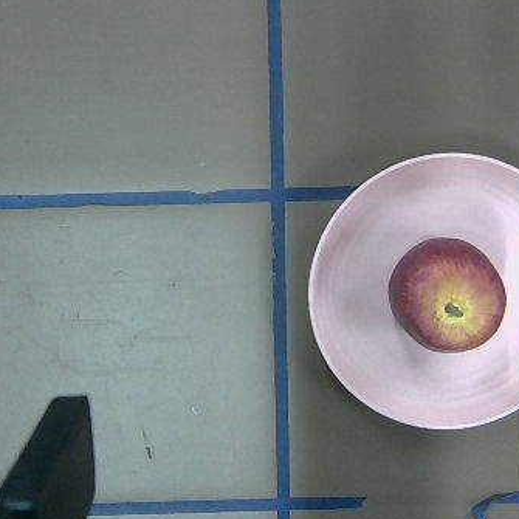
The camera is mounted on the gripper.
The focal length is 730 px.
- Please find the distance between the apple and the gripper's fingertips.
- It measures 32.1 cm.
